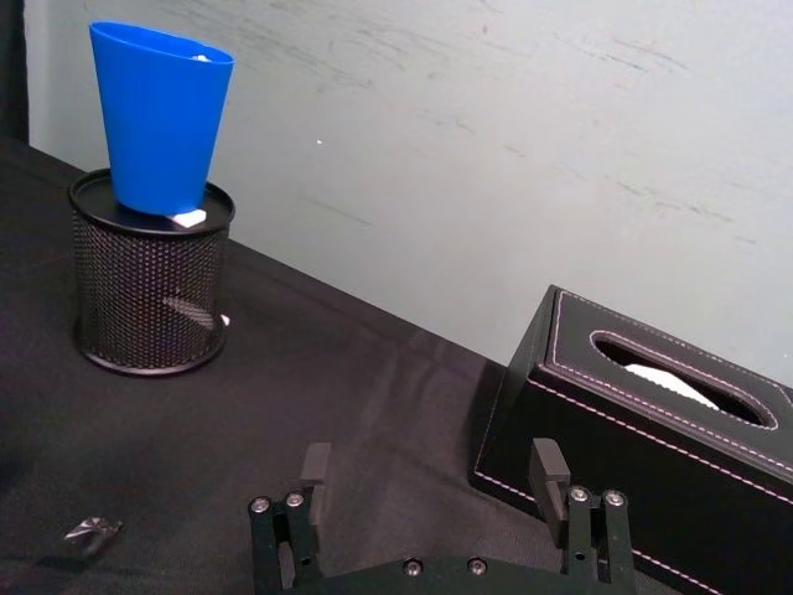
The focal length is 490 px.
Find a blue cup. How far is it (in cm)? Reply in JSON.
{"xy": [160, 119], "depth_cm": 22.4}
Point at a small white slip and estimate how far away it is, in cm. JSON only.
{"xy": [190, 218], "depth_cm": 26.1}
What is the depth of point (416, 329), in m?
0.429
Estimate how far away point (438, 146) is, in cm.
67.4
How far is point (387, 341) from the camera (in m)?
0.399
